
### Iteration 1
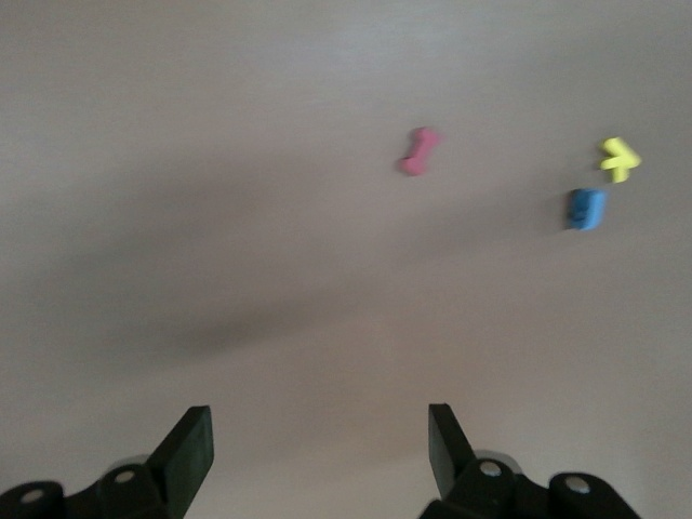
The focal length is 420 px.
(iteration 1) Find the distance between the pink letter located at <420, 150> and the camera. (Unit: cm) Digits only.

30.4

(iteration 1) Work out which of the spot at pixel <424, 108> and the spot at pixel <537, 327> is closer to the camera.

spot at pixel <424, 108>


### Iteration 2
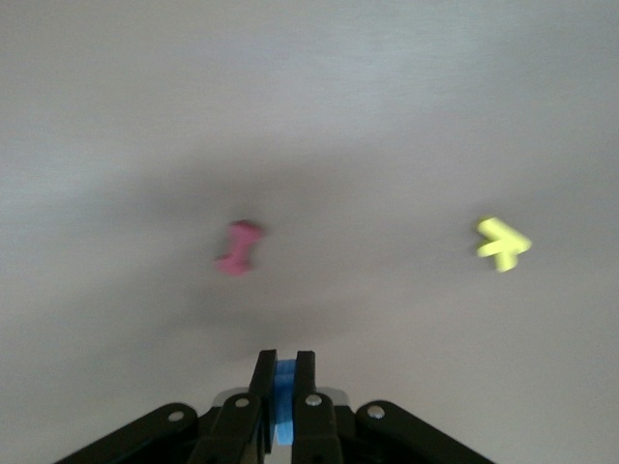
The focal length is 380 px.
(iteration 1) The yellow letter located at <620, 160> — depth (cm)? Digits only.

32.9

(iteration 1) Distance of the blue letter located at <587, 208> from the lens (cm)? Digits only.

33.1

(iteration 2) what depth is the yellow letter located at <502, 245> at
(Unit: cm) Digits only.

23.2

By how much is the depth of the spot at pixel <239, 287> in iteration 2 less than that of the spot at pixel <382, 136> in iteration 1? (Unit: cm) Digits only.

5.5

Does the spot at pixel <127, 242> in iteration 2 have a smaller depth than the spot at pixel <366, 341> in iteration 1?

yep

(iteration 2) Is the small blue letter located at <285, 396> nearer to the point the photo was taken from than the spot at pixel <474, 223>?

yep

